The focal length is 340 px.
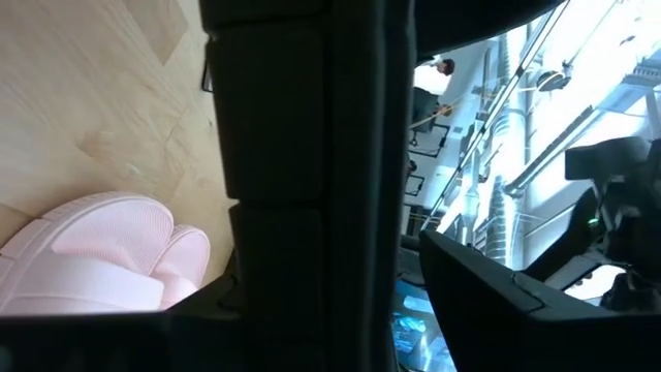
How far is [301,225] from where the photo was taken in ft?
0.18

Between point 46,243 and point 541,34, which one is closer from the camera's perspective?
point 46,243

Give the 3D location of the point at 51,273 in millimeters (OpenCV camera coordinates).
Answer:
(-151, 45, 176)

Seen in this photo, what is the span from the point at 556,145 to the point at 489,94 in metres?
1.10

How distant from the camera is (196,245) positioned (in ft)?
1.05

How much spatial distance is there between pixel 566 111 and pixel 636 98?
1.856 ft

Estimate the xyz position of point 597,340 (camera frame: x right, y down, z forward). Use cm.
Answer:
(3.5, 2.0, 4.4)

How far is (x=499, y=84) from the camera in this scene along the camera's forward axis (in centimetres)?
408.5

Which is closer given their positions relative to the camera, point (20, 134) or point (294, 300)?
point (294, 300)

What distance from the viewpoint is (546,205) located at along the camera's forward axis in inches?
133.94

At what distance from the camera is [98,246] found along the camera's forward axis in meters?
0.21

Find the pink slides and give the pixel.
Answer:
(104,253)

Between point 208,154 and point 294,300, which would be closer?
point 294,300

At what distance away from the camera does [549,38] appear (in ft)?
12.14

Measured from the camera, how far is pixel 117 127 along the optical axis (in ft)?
0.78

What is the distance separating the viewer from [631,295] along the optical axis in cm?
24.2

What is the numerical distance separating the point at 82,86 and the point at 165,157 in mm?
100

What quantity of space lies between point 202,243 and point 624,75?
3714mm
